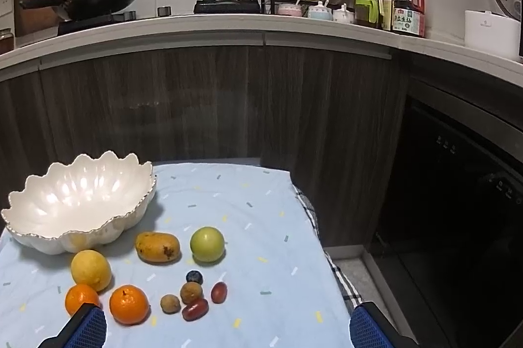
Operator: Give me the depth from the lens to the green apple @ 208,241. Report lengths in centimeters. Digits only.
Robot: 39.8
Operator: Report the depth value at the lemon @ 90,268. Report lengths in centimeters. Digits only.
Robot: 34.6
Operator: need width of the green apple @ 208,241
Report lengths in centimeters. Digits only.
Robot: 4.6
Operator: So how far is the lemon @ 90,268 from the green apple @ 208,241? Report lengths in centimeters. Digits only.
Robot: 15.6
